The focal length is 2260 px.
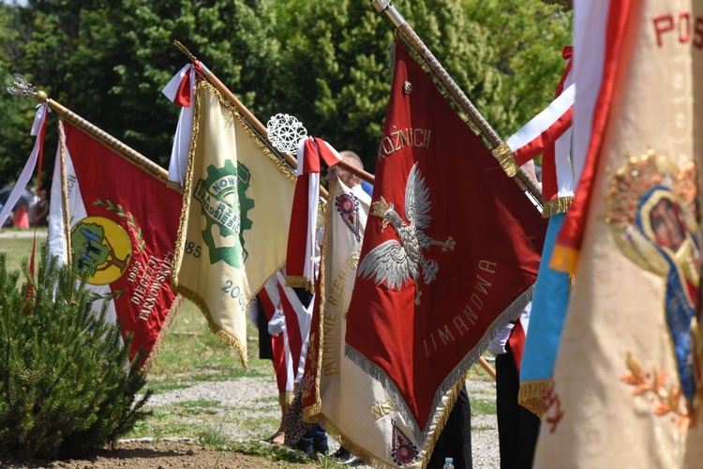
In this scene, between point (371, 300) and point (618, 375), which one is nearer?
point (618, 375)

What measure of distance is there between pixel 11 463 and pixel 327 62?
4628 cm

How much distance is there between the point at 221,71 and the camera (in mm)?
63031

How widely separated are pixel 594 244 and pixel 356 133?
5333 cm

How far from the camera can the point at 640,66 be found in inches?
190

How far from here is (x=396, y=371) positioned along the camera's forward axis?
10328 millimetres

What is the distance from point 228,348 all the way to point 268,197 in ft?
40.2

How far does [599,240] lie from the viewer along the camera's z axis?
4723 mm

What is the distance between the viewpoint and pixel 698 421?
471 cm

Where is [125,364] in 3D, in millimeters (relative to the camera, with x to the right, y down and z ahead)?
(-1283, 736, 12812)

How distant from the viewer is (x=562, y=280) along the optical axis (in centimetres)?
725

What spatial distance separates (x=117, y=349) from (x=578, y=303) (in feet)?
26.7

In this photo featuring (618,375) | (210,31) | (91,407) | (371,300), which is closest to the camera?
(618,375)

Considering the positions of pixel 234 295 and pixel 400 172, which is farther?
pixel 234 295

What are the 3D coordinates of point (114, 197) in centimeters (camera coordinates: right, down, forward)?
(-160, -25, 1527)

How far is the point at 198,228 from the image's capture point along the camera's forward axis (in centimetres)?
1411

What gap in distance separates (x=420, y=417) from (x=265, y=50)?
53553mm

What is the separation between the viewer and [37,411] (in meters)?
11.6

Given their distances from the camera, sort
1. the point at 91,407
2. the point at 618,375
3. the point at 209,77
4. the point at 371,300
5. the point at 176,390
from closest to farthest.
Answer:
the point at 618,375, the point at 371,300, the point at 91,407, the point at 209,77, the point at 176,390

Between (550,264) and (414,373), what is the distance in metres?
5.52

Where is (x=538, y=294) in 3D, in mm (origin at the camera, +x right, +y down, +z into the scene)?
(618, 197, 7469)

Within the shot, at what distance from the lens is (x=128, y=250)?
15.0 metres

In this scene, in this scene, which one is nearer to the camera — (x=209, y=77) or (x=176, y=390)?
(x=209, y=77)
